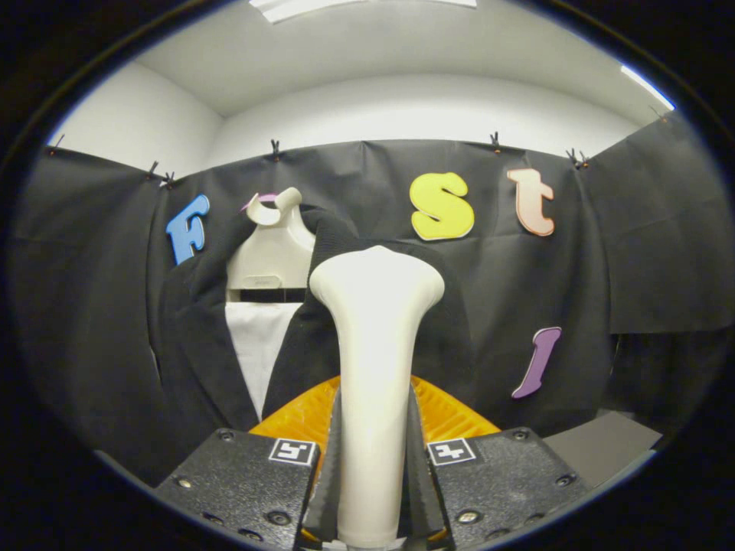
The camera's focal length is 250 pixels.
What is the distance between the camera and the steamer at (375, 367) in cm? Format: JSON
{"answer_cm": 11.1}
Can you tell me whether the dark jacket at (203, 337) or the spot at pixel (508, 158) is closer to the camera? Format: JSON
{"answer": "dark jacket at (203, 337)"}
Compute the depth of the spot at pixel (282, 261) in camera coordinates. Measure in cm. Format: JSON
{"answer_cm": 25.6}
